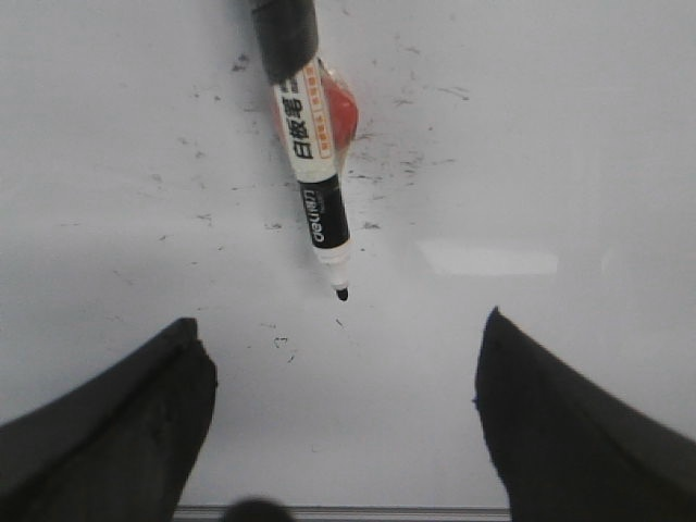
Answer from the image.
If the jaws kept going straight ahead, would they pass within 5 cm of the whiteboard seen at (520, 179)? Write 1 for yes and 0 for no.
0
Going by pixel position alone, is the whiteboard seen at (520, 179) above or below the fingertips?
Above
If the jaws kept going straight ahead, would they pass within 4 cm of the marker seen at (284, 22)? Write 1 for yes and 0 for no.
0
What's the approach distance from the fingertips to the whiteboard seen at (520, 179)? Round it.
About 10 cm
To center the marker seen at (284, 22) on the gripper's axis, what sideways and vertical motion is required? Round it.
2 cm to the left / 8 cm up
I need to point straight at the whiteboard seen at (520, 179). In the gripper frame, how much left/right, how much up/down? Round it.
7 cm to the right / 2 cm up
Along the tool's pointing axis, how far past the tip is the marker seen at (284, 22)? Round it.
About 7 cm
